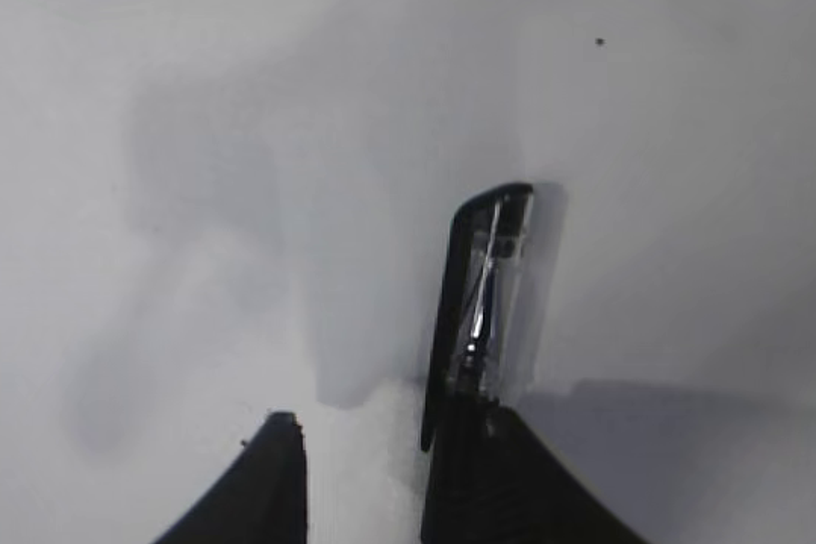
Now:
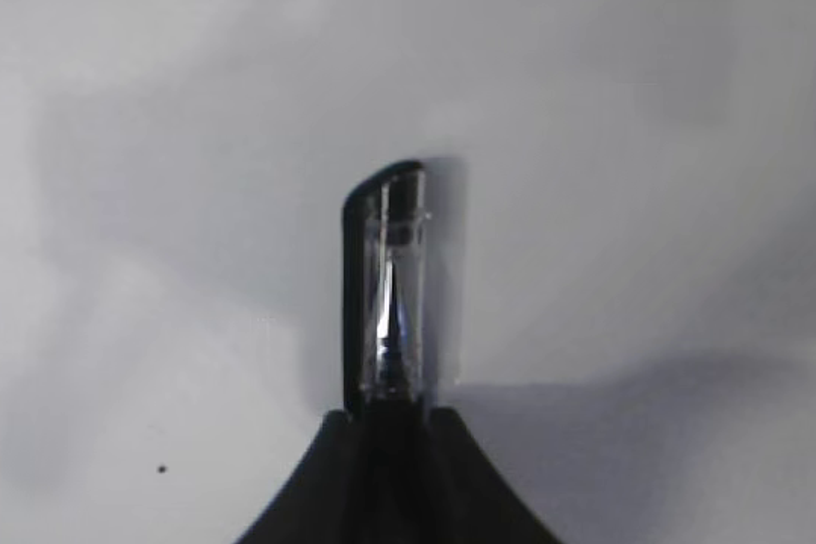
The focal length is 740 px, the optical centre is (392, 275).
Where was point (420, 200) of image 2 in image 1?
[526, 220]
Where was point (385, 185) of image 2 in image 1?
[497, 202]
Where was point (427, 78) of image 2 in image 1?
[545, 113]
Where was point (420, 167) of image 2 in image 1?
[530, 190]
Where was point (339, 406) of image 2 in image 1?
[421, 395]
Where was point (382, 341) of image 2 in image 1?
[472, 340]
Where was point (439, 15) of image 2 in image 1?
[564, 61]
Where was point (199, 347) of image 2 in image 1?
[300, 325]
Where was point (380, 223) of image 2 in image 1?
[489, 235]
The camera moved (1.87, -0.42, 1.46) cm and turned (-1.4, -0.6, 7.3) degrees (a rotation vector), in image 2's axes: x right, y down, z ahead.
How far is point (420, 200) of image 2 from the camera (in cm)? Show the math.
Same point in image 1: (526, 220)
Lens distortion: small
Corrected for the turn = (526, 220) rotated by (1.4, 0.6, -7.3) degrees = (525, 185)
Shift in x = 525 - 420 = 105 px
Pixels from centre = 525 - 392 = 133 px
Depth = (focal length * move right - pixels from centre * move ahead) / shift = (740 * 1.87 - 133 * 1.46) / 105 = (1383.8 - 194.18) / 105 = 1189.62 / 105 = 11.3 cm
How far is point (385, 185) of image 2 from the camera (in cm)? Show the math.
Same point in image 1: (497, 202)
Lens distortion: small
Corrected for the turn = (497, 202) rotated by (1.4, 0.6, -7.3) degrees = (494, 170)
Shift in x = 494 - 385 = 109 px
Pixels from centre = 494 - 392 = 102 px
Depth = (focal length * move right - pixels from centre * move ahead) / shift = (740 * 1.87 - 102 * 1.46) / 109 = (1383.8 - 148.92) / 109 = 1234.88 / 109 = 11.3 cm
